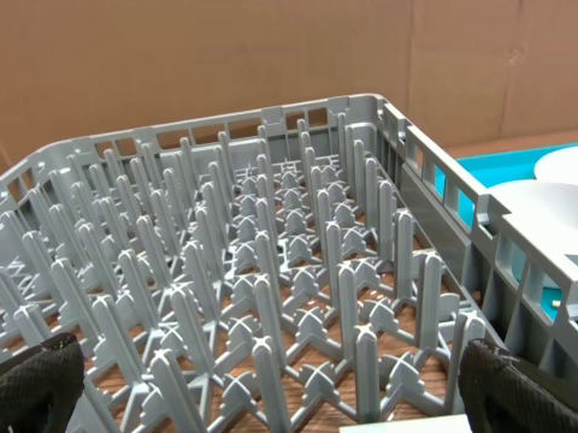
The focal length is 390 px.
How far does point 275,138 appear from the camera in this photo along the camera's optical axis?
56.4 centimetres

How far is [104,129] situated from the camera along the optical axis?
1.923 ft

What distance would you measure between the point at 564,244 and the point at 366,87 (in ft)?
1.06

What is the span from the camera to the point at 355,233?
397 mm

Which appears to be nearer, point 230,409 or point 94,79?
point 230,409

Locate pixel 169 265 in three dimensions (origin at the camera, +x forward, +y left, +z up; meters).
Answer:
(0.410, 0.128, -0.052)

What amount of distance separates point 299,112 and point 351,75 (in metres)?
0.09

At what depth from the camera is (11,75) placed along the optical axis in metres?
0.54

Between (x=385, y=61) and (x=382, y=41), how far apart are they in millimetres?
28

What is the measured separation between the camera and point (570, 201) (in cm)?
37.3

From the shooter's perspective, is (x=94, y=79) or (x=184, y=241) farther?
(x=94, y=79)

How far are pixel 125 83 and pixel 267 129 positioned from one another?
0.22 metres

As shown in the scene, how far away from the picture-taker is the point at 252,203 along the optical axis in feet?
1.50

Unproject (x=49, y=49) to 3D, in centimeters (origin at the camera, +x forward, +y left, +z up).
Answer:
(52.8, 33.5, 23.3)

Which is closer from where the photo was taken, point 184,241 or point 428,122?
point 184,241

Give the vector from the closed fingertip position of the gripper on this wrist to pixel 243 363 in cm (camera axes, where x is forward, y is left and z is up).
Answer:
(19.5, 2.9, -7.6)

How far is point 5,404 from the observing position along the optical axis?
0.218 ft

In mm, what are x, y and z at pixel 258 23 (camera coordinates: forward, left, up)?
(518, 41, 257)

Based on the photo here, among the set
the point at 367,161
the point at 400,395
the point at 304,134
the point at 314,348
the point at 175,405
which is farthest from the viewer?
the point at 304,134

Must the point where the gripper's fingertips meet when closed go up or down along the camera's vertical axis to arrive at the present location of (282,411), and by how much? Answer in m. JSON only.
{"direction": "down", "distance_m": 0.075}

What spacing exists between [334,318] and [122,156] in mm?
416

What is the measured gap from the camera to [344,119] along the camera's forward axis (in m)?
0.54

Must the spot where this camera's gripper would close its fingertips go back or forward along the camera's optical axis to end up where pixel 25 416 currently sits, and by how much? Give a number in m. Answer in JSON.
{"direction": "back", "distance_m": 0.021}

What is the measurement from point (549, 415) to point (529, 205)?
37.5 cm

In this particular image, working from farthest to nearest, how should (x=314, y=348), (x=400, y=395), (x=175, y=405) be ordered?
(x=314, y=348) > (x=400, y=395) > (x=175, y=405)

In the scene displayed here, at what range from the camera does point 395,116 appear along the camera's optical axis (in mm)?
438

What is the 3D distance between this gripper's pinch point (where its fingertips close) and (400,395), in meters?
0.18
